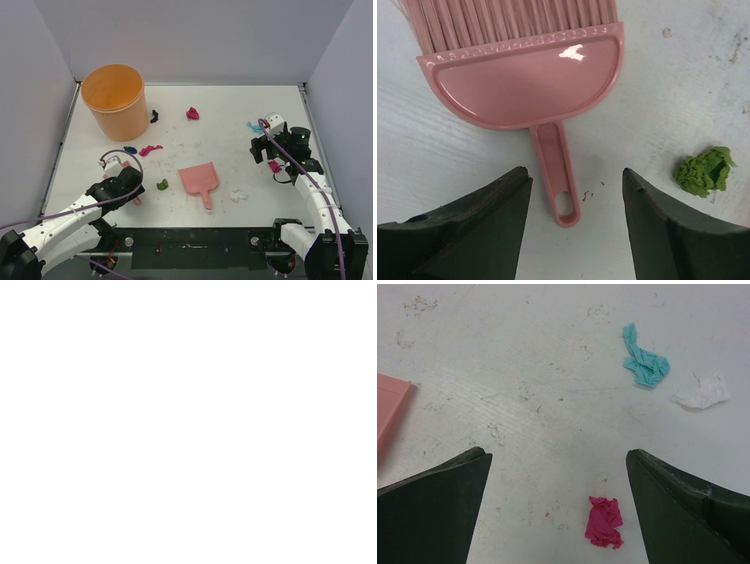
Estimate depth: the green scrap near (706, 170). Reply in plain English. In camera coordinates, the green scrap near (706, 170) has a depth of 18.9 cm.
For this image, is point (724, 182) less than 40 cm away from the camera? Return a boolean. true
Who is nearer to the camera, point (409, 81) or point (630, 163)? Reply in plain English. Of point (630, 163) and point (409, 81), the one nearer the lens is point (409, 81).
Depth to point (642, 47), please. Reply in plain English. The camera's distance to point (642, 47) comes out to 17.0 cm.
